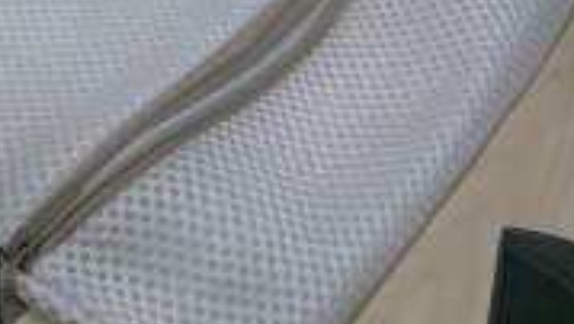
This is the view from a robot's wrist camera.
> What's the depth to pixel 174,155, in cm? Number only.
19.2
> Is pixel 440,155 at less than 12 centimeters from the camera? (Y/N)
N.
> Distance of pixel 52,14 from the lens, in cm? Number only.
21.7
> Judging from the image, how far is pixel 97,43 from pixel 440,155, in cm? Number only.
11.0
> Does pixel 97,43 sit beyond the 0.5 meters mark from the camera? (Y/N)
N.
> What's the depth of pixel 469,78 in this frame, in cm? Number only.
23.9
